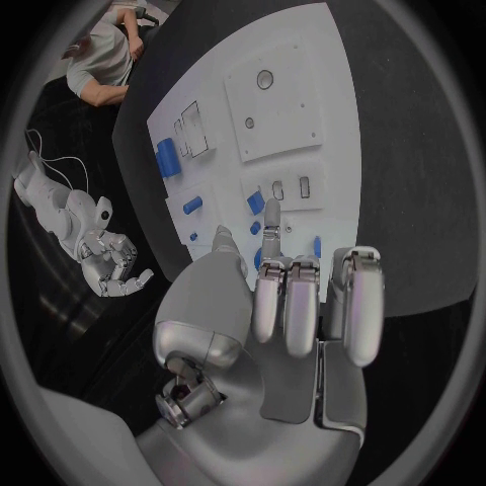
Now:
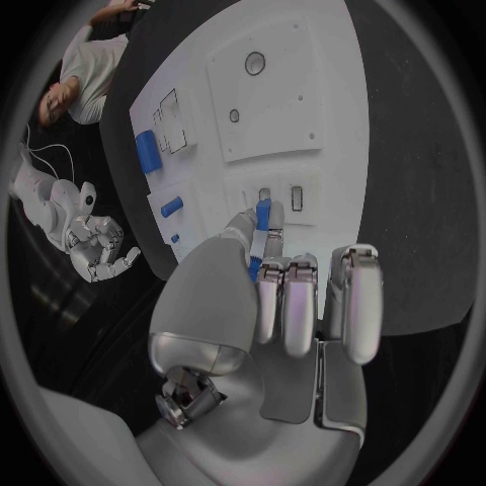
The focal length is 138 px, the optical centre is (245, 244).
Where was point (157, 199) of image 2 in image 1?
[175, 202]
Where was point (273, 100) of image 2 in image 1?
[281, 109]
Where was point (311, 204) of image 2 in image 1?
[316, 190]
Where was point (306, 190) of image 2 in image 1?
[311, 180]
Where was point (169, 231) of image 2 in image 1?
[187, 231]
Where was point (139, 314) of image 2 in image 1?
[150, 322]
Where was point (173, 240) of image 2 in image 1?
[192, 238]
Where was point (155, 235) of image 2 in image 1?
[172, 237]
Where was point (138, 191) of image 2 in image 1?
[154, 197]
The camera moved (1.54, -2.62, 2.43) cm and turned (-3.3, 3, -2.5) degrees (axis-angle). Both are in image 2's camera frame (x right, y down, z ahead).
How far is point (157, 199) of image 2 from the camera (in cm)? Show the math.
In image 1: (175, 202)
Lens distortion: too large to triangulate
Estimated depth ≈ 24.7 cm
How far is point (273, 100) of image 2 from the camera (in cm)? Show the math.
In image 1: (281, 109)
Lens distortion: too large to triangulate
Estimated depth ≈ 10.4 cm
